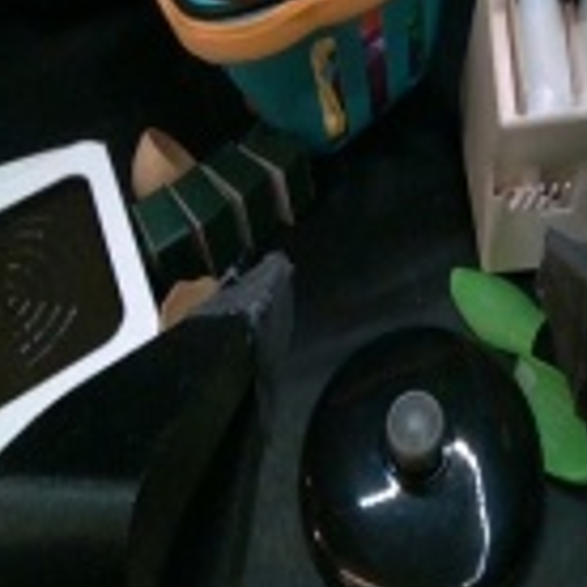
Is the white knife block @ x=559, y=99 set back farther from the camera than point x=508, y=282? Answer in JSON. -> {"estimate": false}
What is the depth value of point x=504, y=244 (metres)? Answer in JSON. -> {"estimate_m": 0.32}
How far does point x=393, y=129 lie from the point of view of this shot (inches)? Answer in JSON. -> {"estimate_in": 16}
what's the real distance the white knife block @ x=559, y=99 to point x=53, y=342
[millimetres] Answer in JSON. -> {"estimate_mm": 255}
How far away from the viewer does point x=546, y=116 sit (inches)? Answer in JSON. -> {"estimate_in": 10}
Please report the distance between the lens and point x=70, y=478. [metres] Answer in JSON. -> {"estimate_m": 0.08}
